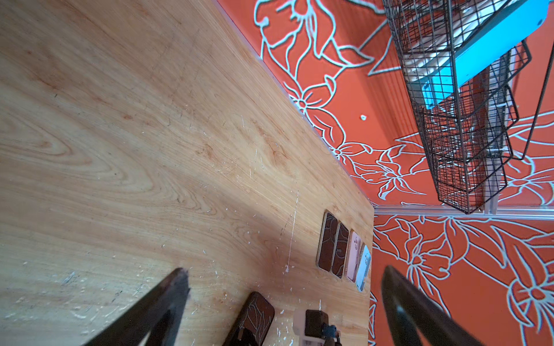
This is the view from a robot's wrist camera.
Question: Is the blue case near <363, 268> nearer the camera than the surface at <69, 182> is? Yes or no?
Answer: No.

